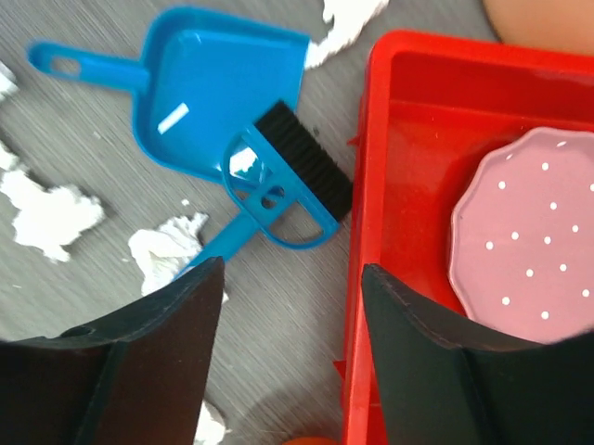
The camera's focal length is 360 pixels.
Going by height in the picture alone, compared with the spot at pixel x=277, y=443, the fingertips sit higher.
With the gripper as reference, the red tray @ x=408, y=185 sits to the right.
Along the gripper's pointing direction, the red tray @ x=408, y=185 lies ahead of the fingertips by 134 millimetres.
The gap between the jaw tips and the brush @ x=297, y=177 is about 137 millimetres.
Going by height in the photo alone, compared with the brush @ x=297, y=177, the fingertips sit lower.
